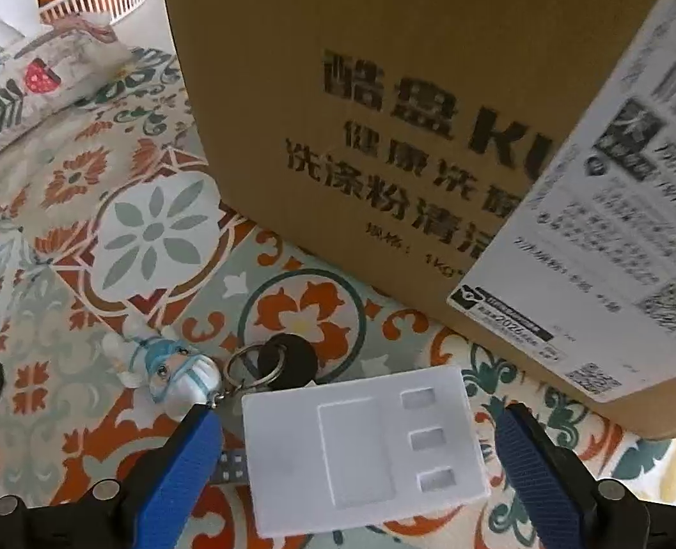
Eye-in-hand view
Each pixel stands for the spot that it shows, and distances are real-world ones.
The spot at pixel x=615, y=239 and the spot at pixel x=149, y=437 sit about 16.6 centimetres from each other.
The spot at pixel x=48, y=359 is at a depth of 14.8 centimetres.
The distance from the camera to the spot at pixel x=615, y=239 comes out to 7.3 centimetres.
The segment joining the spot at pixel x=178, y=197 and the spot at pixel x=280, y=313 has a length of 9.0 centimetres.
